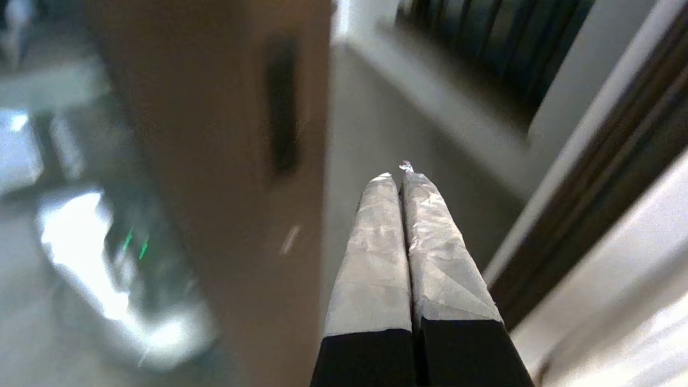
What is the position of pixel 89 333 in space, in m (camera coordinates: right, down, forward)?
(-0.685, 0.379, 1.123)

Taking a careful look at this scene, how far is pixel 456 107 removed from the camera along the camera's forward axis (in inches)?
64.50

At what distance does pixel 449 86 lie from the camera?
64.09 inches

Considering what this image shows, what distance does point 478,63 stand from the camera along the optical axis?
5.162 ft

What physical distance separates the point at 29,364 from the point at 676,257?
56.41 inches

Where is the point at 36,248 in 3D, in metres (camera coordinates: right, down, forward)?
(-0.910, 0.164, 1.251)

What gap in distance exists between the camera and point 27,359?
106.5 cm

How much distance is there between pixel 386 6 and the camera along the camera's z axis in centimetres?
181.1

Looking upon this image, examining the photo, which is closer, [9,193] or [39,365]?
[39,365]

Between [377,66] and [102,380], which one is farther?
[377,66]

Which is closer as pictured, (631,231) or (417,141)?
(631,231)

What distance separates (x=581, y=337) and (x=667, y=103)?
1.802 feet

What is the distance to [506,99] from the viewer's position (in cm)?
146.6

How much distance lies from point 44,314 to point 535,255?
4.149 feet

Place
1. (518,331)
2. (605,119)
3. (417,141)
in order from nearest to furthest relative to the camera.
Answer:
1. (605,119)
2. (518,331)
3. (417,141)

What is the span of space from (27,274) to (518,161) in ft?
5.22

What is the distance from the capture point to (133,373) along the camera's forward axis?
42.27 inches

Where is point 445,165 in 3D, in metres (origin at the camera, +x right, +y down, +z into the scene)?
(0.405, -0.109, 1.648)

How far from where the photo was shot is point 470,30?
157.8cm

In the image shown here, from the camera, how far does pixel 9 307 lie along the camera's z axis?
3.742ft

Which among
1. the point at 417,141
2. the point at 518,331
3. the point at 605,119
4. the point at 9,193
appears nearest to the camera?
the point at 605,119

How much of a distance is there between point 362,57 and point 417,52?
404 millimetres

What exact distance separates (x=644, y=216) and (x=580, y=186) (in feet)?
0.34
